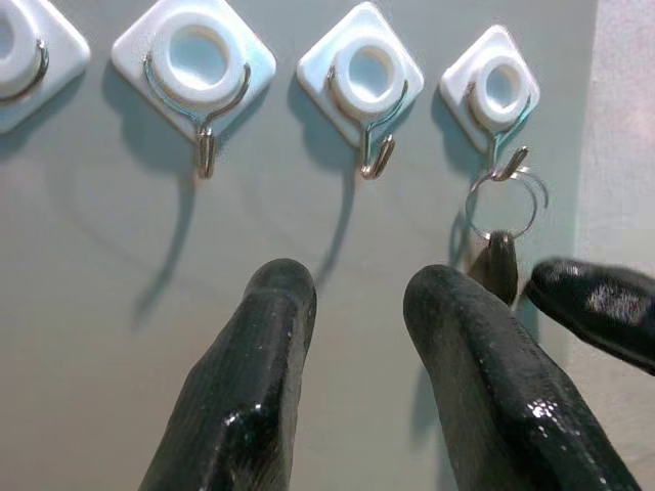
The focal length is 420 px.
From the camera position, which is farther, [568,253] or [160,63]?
[568,253]

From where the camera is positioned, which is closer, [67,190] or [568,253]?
[67,190]

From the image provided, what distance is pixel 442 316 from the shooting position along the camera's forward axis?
0.083 meters

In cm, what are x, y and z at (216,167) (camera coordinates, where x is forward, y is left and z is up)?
(15.2, 4.1, 2.8)

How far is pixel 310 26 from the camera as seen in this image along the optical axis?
154 millimetres

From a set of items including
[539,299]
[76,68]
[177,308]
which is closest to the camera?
[76,68]

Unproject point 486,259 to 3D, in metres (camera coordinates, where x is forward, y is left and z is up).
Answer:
(0.196, -0.074, -0.007)

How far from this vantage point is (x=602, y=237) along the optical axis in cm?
23.6

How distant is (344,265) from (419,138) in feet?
0.207

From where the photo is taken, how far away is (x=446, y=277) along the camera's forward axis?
91 millimetres

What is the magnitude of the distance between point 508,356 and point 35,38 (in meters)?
0.152

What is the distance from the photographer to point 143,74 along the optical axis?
135 millimetres

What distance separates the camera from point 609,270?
18.1cm

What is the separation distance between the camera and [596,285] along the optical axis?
17.6cm

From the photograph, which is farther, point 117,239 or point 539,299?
point 539,299

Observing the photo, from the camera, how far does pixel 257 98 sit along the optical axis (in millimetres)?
152

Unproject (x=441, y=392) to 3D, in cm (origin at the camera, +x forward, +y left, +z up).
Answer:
(8.1, -2.2, -2.9)

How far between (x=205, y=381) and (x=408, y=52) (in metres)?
0.156

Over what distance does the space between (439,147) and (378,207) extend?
0.039 metres

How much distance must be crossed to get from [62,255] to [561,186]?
22.4 centimetres

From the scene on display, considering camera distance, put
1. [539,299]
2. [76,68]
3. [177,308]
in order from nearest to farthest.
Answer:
[76,68], [177,308], [539,299]

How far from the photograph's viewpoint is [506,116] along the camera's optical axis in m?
0.183

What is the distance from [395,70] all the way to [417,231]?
0.222ft
